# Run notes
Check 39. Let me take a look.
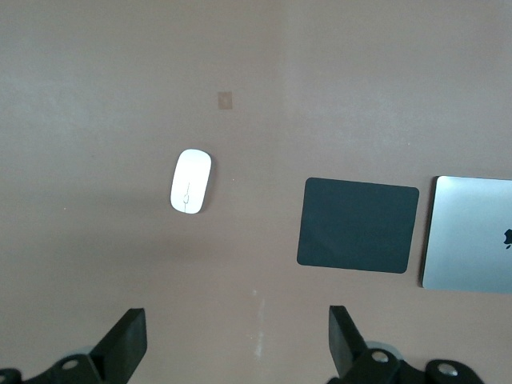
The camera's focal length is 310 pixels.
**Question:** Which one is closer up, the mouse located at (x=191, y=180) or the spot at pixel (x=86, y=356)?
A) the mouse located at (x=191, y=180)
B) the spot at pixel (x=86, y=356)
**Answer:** B

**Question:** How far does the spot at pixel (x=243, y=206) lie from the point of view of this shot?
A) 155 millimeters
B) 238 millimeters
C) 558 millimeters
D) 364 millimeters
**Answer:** C

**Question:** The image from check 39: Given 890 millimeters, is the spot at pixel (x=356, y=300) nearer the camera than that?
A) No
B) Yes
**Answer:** B

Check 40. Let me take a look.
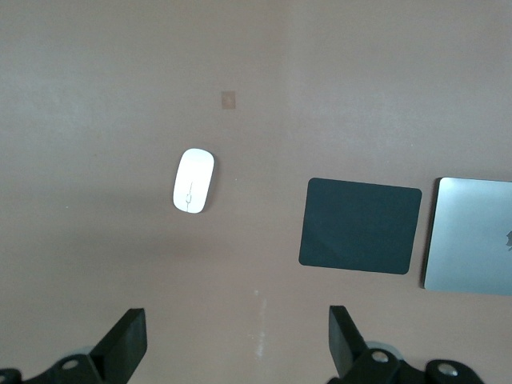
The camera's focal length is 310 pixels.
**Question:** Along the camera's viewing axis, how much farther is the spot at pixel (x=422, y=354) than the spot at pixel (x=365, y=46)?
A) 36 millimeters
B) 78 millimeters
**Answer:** B

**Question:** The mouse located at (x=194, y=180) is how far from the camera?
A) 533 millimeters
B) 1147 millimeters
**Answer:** A

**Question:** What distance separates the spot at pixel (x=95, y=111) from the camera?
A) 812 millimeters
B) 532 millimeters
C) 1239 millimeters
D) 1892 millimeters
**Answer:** B

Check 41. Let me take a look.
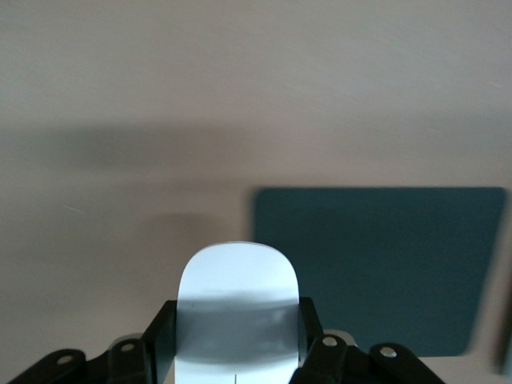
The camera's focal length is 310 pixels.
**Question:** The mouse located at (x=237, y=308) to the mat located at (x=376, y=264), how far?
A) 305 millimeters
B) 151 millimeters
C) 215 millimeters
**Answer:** B

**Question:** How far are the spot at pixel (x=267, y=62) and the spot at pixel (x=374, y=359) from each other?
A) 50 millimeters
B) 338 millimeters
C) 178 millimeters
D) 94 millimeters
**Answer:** C

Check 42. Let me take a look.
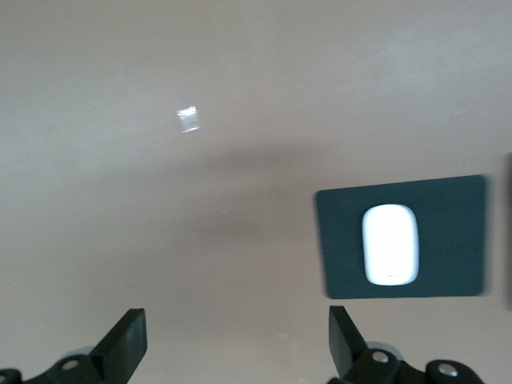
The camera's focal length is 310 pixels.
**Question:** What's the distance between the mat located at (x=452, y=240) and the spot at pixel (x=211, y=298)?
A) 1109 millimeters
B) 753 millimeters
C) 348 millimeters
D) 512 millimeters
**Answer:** C

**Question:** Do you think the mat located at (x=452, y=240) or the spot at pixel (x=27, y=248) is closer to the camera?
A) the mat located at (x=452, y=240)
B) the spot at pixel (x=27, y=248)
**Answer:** A

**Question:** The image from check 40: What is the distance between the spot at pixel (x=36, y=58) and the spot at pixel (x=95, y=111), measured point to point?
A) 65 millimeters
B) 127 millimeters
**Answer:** B

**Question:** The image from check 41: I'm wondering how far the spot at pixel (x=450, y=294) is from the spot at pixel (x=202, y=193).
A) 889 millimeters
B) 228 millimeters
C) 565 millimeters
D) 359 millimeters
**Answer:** B

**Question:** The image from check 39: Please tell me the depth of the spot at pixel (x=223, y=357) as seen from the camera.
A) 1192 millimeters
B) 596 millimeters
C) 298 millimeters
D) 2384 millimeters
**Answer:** B

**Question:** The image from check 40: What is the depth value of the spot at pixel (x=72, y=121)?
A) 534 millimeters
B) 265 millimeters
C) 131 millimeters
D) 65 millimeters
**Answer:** A

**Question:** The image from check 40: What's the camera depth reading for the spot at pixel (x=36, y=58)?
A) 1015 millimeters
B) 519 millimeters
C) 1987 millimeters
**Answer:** B

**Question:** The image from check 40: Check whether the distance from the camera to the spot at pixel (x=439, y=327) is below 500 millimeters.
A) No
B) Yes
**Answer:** A

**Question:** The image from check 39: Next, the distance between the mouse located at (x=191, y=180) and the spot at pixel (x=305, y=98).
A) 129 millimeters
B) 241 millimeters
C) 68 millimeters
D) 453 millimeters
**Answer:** B

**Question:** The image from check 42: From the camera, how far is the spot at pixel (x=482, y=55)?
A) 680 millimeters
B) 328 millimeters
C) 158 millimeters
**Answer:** B

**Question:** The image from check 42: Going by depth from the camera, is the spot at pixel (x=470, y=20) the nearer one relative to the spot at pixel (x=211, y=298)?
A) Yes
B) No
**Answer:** A

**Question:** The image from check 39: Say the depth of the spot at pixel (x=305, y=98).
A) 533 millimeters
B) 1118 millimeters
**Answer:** A

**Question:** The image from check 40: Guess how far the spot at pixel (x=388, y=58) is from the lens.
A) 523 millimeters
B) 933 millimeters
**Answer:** A

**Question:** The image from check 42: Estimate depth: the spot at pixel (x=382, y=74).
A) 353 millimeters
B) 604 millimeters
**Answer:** A

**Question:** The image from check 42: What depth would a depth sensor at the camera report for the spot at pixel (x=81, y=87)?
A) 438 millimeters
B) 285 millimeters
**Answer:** A

